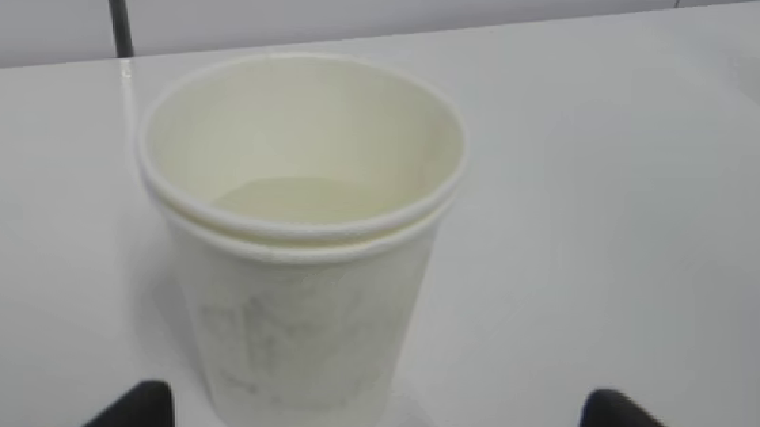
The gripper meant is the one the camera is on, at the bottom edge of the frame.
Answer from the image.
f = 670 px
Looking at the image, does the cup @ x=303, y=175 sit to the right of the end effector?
No.
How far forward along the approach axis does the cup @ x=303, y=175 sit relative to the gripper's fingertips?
About 7.9 centimetres.
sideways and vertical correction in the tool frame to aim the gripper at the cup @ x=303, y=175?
2.2 centimetres to the left / 2.3 centimetres up.
